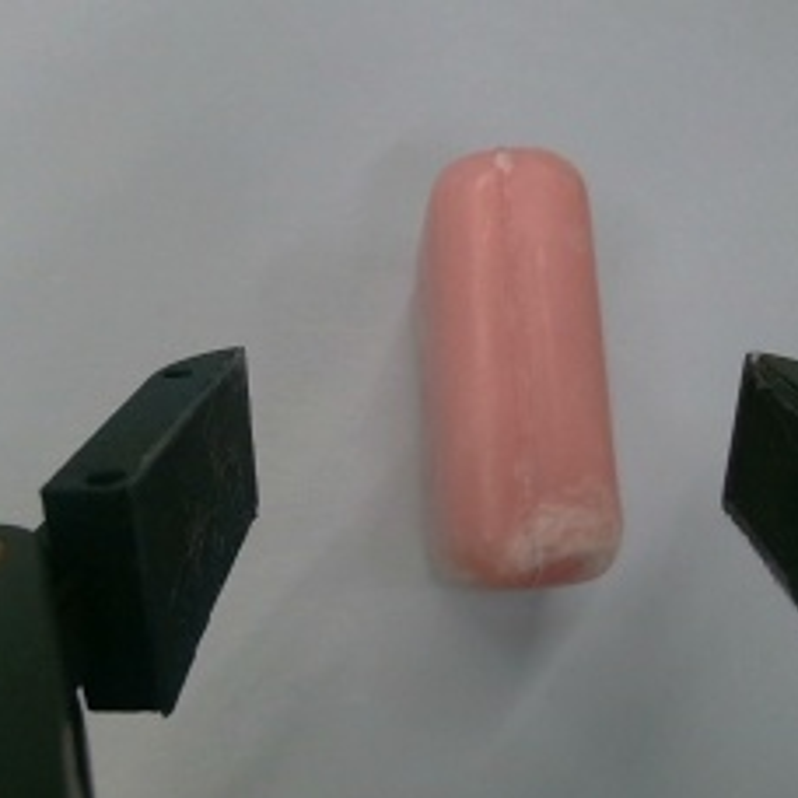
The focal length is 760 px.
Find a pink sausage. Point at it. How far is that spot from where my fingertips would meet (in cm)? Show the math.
Where the fingertips would meet: at (478, 387), depth ≈ 10.8 cm
Pink sausage: at (523, 488), depth ≈ 12.1 cm
Forward = object depth - fingertip depth = 12.1 - 10.8 = 1.3 cm
Right of the fingertips ≈ 0.8 cm
Down from the fingertips ≈ 1.5 cm
Total distance = sqrt(forward^2 + right^2 + down^2) = sqrt(1.3^2 + 0.8^2 + 1.5^2) = 2.1 cm
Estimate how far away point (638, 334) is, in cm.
18.7
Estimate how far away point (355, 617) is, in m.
0.167
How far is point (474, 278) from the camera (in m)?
0.131
